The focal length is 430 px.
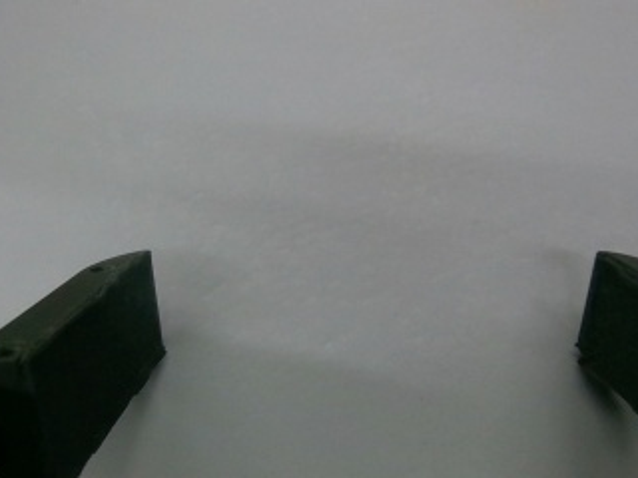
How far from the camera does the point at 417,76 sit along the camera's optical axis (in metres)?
0.142

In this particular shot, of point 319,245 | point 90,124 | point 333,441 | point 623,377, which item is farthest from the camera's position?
point 90,124

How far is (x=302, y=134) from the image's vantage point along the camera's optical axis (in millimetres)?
133

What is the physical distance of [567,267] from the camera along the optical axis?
11.0cm

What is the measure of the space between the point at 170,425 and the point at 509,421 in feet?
0.241

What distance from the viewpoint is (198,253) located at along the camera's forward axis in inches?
4.57

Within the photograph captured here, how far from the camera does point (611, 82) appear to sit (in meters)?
0.137

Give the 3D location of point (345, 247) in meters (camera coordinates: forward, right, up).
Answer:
(0.115, 0.007, -0.002)

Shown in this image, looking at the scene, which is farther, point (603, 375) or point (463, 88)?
point (463, 88)

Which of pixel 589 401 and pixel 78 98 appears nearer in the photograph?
pixel 589 401

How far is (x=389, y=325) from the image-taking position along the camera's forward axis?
10.6cm

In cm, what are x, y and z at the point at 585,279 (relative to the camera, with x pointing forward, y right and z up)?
(10.8, 6.8, -1.1)

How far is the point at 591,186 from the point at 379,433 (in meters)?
0.090

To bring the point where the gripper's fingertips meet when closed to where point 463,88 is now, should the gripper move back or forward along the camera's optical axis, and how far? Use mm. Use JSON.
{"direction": "forward", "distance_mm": 27}

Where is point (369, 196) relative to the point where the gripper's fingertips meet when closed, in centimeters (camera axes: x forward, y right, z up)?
(1.0, 0.2, 1.8)

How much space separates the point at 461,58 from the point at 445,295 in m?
0.085

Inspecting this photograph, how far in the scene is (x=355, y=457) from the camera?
9.4cm

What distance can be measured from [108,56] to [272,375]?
0.405ft

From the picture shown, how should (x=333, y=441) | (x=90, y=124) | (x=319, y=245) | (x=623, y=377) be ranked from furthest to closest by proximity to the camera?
1. (x=90, y=124)
2. (x=319, y=245)
3. (x=333, y=441)
4. (x=623, y=377)

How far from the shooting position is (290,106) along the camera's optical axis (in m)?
0.138

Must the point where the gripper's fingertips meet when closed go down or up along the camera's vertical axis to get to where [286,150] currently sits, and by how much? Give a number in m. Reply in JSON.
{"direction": "up", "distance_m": 0.033}

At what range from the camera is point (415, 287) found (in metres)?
0.109

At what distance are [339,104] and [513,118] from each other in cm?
5.4

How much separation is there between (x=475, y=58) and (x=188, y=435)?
0.141 metres

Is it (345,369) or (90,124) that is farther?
(90,124)

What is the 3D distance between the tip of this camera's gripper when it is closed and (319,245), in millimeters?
13

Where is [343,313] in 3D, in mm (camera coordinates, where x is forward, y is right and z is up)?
(107, 6, -19)
